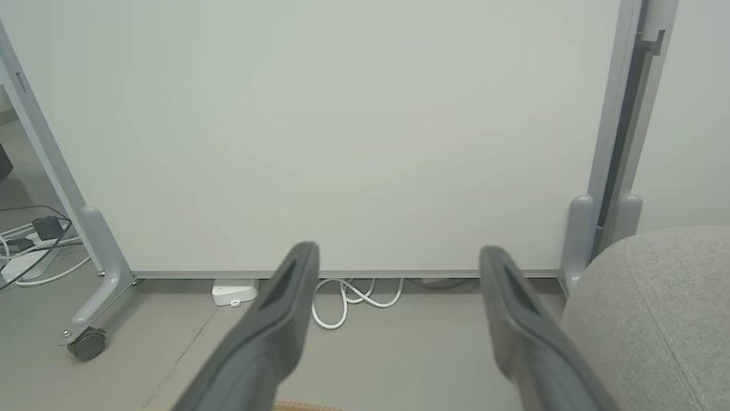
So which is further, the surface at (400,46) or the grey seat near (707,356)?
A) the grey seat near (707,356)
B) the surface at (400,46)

B

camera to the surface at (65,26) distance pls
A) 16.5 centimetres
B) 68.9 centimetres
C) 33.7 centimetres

B

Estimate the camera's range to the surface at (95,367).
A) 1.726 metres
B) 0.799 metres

B

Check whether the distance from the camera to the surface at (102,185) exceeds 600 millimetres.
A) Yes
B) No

A

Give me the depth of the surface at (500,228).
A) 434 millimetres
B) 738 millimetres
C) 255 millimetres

B

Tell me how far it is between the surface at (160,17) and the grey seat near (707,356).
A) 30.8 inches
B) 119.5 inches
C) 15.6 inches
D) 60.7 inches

A

